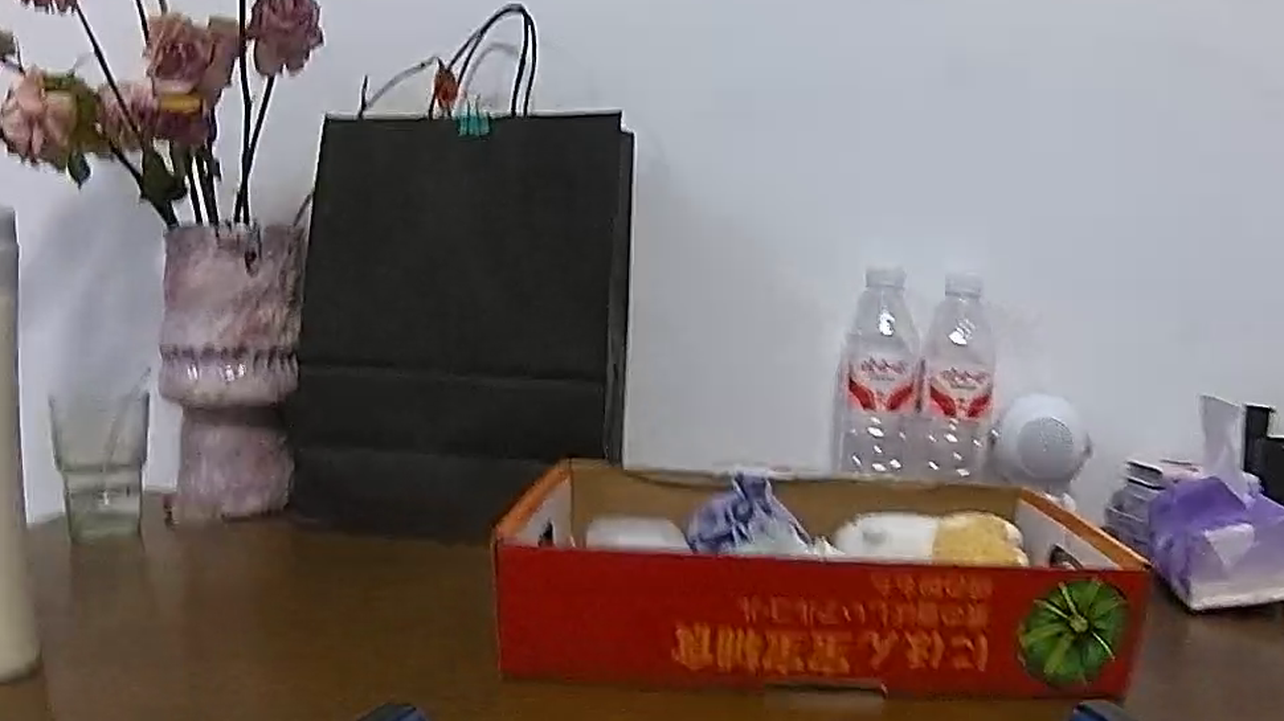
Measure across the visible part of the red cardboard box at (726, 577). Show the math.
Actual size ~ 32.0 cm
Edges: (495, 566), (1148, 599)
Apparent size = sqrt((1148 - 495)**2 + (599 - 566)**2) = 654 px
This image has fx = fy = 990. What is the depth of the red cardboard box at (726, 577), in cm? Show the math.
Depth = focal length * actual size / apparent size = 990 * 32.0 / 654 = 48.4 cm
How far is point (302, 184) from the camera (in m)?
0.793
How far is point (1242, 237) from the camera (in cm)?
81.2
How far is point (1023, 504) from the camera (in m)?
0.672
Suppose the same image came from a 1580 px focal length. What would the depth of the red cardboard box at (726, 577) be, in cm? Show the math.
Depth = focal length * actual size / apparent size = 1580 * 32.0 / 654 = 77.3 cm
